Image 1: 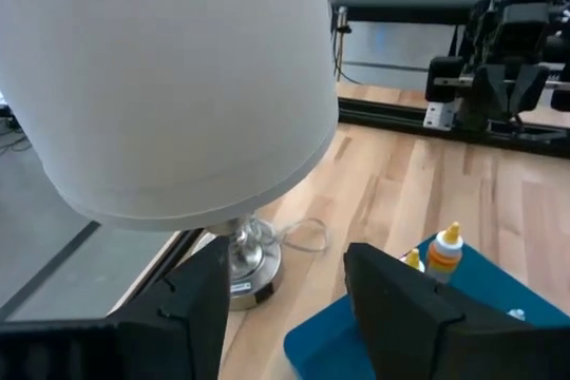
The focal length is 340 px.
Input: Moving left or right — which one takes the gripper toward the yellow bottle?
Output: right
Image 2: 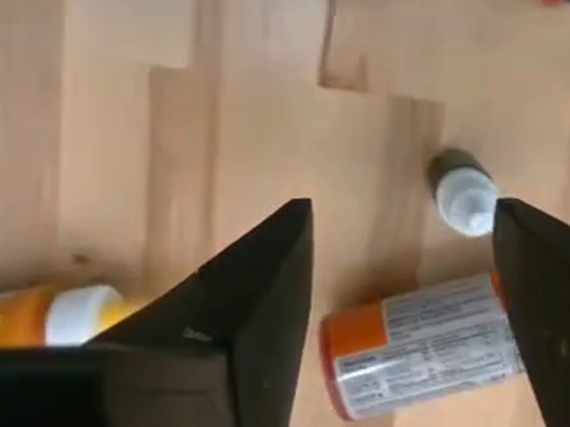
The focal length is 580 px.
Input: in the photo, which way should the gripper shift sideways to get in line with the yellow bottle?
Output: left
